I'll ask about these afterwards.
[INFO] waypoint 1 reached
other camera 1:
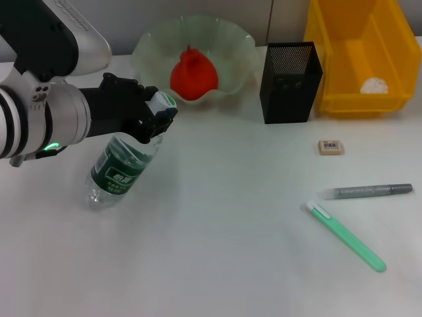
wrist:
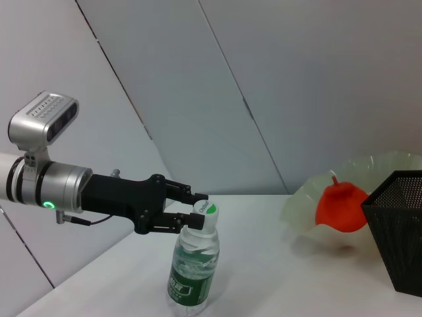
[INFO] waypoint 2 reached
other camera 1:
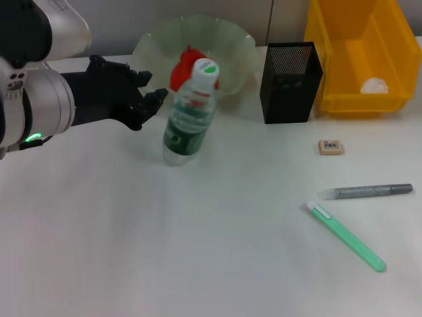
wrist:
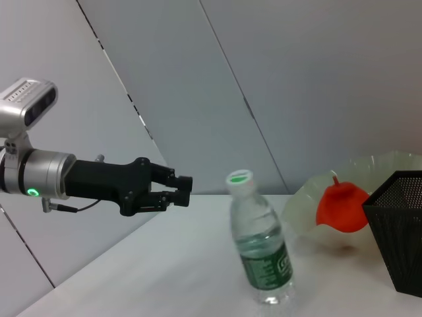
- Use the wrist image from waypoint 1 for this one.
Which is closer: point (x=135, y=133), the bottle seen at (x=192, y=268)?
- The bottle seen at (x=192, y=268).
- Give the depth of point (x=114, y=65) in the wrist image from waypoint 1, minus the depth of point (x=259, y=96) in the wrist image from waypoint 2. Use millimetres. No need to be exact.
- 285 millimetres.
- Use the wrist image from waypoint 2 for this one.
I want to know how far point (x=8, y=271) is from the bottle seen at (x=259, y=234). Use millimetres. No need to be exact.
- 685 millimetres.
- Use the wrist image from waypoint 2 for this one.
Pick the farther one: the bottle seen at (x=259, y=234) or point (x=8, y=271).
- Point (x=8, y=271).
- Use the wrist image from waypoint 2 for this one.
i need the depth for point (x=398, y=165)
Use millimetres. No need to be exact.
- 602 millimetres.
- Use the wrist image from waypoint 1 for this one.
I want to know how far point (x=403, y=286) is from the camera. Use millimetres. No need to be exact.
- 423 millimetres.
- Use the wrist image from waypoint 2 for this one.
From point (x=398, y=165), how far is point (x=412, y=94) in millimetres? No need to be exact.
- 109 millimetres.
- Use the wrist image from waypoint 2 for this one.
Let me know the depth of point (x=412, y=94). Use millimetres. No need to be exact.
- 556 millimetres.
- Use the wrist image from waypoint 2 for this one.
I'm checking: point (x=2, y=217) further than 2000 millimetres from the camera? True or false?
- False.
